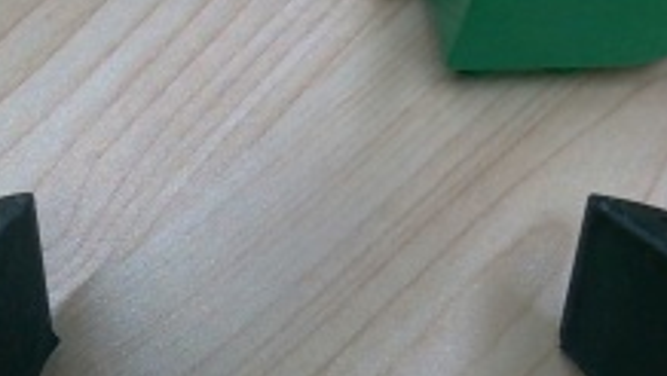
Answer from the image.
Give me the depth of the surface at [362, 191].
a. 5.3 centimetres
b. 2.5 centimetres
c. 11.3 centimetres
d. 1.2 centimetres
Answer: c
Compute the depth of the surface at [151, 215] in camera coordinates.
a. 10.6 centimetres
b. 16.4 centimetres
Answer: a
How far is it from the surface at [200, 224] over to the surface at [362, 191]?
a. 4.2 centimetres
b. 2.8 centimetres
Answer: b
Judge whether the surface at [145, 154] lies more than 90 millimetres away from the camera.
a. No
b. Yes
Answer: b
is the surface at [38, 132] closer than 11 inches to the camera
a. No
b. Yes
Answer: b
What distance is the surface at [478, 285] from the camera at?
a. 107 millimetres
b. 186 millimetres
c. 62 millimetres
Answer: a
